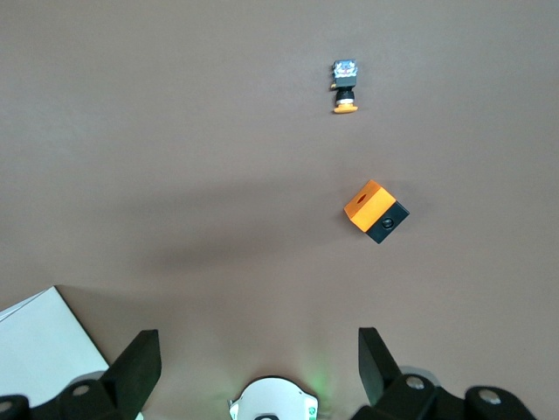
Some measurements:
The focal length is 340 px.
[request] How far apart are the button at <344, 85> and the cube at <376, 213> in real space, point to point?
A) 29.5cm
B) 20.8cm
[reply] B) 20.8cm
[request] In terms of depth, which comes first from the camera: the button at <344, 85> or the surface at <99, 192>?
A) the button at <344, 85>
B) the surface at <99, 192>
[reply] A) the button at <344, 85>
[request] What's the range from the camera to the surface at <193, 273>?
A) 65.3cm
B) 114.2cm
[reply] A) 65.3cm
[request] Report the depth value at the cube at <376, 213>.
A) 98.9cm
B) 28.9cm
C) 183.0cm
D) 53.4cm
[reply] D) 53.4cm
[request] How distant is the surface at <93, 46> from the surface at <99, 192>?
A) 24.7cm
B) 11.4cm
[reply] A) 24.7cm
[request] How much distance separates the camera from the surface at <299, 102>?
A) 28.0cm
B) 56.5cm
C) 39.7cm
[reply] B) 56.5cm
